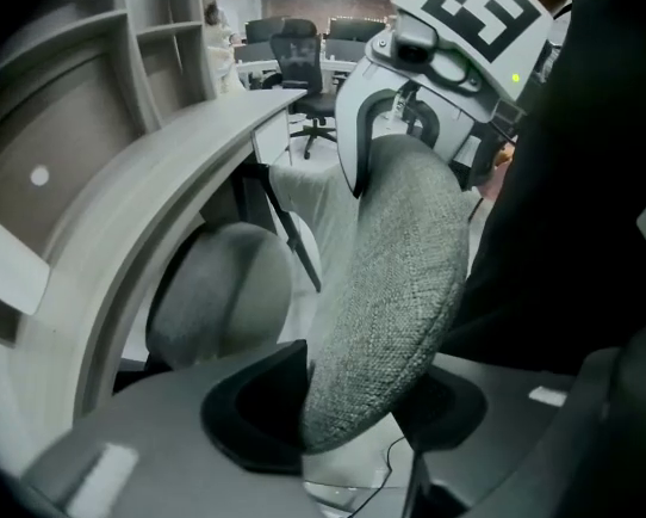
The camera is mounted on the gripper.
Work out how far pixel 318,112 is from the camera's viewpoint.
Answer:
1229 mm.
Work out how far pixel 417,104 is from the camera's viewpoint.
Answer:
98 mm.
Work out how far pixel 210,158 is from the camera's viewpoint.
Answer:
238 mm.
